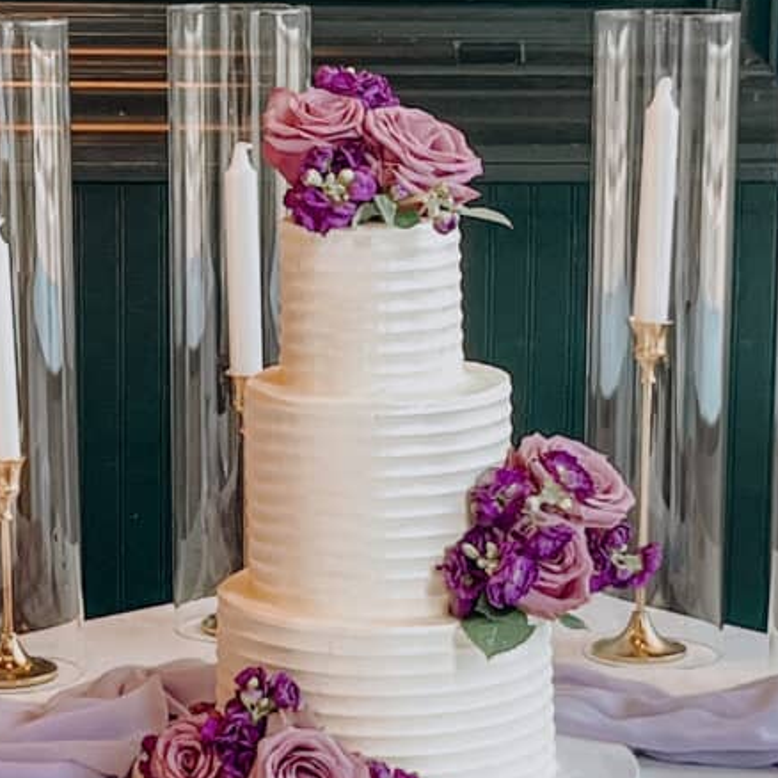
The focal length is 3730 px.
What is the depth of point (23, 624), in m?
2.50
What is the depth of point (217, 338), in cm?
255.5
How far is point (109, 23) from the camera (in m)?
3.28
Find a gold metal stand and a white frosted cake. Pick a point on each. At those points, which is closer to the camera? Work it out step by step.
Gold metal stand: pixel (638, 622), depth ≈ 253.5 cm
White frosted cake: pixel (384, 517), depth ≈ 213.9 cm
Comparison: 213.9 < 253.5
Answer: white frosted cake
